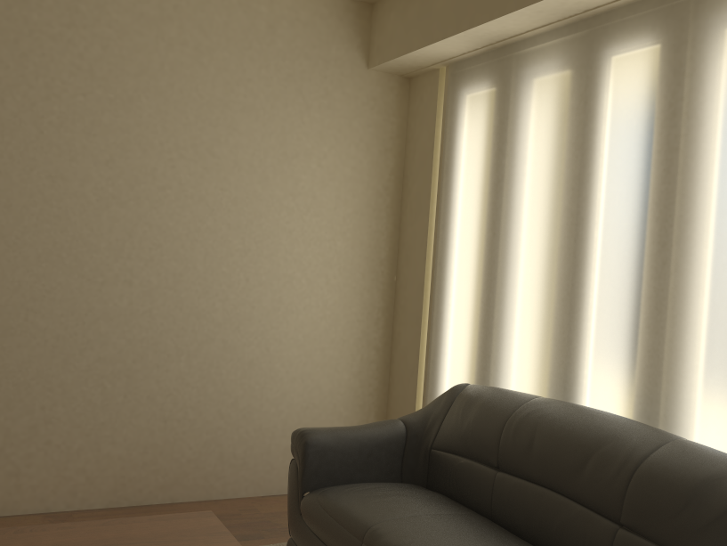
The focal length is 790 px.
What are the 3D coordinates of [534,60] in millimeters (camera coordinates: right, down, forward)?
(833, -1037, 3851)

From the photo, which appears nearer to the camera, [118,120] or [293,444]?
[293,444]

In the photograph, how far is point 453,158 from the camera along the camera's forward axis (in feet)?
14.6

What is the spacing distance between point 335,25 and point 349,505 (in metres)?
2.87

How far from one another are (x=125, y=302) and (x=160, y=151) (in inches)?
33.1

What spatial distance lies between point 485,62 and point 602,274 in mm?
1460

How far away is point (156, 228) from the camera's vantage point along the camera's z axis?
14.1ft

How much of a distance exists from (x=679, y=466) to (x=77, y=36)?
3.46 m

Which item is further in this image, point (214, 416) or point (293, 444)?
point (214, 416)

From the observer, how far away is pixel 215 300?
4.48m

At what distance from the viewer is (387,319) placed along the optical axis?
4.99m

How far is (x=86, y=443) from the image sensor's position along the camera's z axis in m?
4.20

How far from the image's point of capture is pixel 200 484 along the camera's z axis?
4500 mm

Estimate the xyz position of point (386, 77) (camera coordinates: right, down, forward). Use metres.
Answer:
(0.14, -1.21, 4.90)

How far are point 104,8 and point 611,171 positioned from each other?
2714mm

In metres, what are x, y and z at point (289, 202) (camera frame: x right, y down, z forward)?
(-0.44, -0.42, 4.65)

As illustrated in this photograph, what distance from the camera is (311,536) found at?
3.42 m

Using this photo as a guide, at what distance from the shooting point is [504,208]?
4.01 metres

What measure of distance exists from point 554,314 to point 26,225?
267 cm

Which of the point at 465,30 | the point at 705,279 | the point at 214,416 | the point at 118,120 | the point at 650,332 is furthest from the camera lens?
the point at 214,416

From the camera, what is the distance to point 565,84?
3.64 m

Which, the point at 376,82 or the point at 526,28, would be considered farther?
the point at 376,82

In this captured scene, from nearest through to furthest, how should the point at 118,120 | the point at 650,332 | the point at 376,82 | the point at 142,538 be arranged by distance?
1. the point at 142,538
2. the point at 650,332
3. the point at 118,120
4. the point at 376,82
